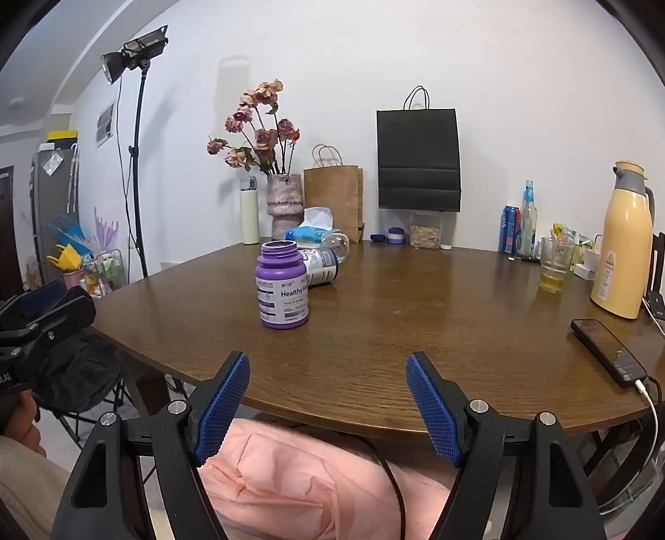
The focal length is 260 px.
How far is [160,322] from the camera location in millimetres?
311

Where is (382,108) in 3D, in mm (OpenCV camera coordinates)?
(176, -567, 779)

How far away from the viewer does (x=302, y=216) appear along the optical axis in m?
0.93

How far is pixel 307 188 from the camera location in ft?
2.97

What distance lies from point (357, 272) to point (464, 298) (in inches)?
8.95

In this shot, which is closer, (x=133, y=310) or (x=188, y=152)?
(x=133, y=310)

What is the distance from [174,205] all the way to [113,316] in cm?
105.2

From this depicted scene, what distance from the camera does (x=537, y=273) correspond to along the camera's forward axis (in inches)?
21.26

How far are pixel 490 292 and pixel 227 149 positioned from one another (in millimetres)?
1107

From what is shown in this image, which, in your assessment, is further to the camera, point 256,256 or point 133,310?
point 256,256

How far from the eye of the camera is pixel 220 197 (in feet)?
3.52

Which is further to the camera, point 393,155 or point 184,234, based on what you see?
point 184,234

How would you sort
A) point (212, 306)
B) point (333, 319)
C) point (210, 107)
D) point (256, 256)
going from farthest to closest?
point (210, 107), point (256, 256), point (212, 306), point (333, 319)

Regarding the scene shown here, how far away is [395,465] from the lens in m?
0.18

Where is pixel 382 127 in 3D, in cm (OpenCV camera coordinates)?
(15.3, -44.1, 71.1)

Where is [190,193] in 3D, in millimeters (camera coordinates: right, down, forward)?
(-699, -385, 1117)

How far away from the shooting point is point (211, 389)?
0.08m

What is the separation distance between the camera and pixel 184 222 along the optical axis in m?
1.17

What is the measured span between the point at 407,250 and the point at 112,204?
1.96 metres

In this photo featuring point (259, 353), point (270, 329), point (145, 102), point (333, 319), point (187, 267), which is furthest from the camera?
point (145, 102)

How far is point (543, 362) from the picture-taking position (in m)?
0.21

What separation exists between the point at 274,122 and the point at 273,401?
1007 mm

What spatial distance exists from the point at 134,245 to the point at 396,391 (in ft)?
5.91
